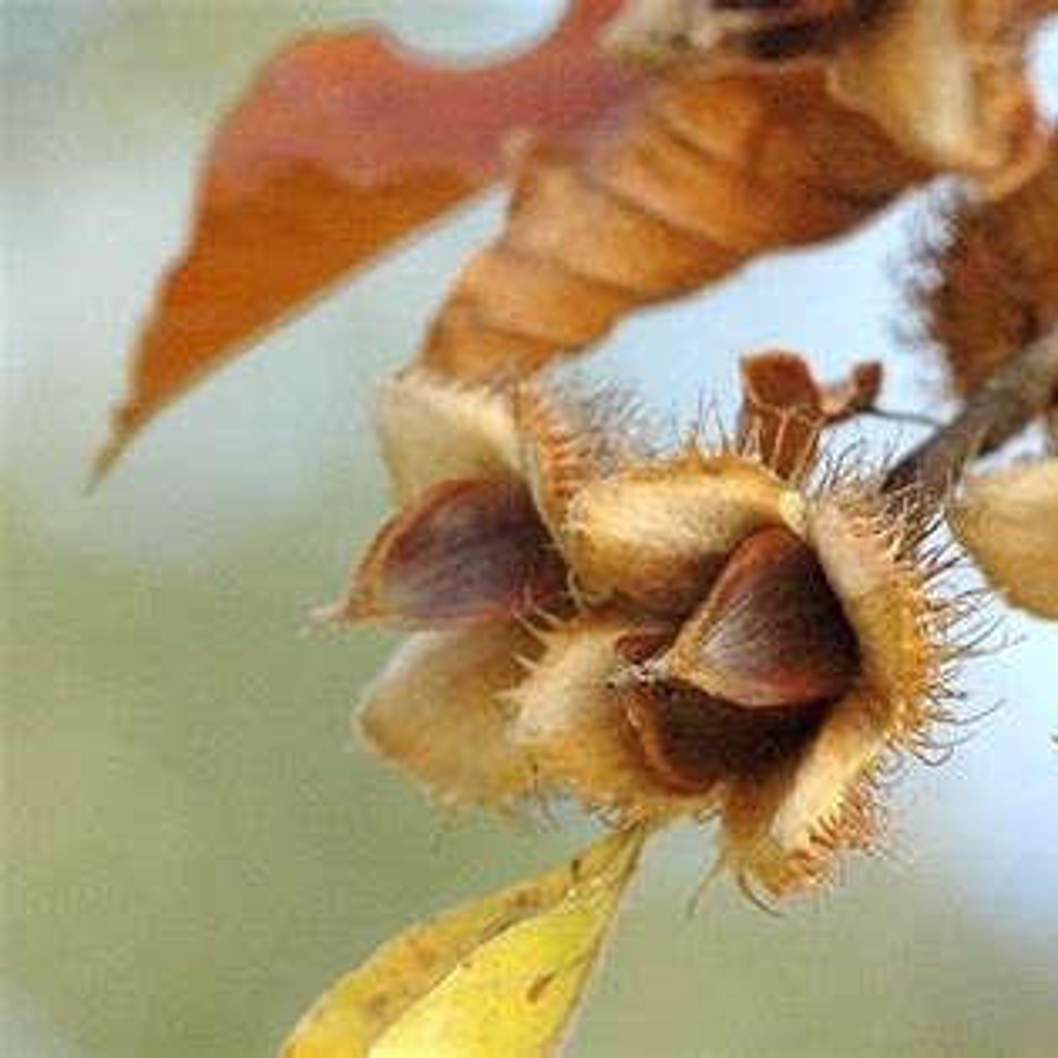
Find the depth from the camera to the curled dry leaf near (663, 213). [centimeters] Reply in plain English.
The camera sees the curled dry leaf near (663, 213) at a depth of 35.1 centimeters.
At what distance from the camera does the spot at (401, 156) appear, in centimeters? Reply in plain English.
From where the picture was taken, the spot at (401, 156) is about 37.1 centimeters away.
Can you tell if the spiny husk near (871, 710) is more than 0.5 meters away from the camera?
No.
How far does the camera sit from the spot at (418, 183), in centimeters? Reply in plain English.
The spot at (418, 183) lies at roughly 37.0 centimeters from the camera.
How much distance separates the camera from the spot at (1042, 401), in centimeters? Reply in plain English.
The estimated depth of the spot at (1042, 401) from the camera is 30.9 centimeters.
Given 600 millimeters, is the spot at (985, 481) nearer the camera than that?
Yes.
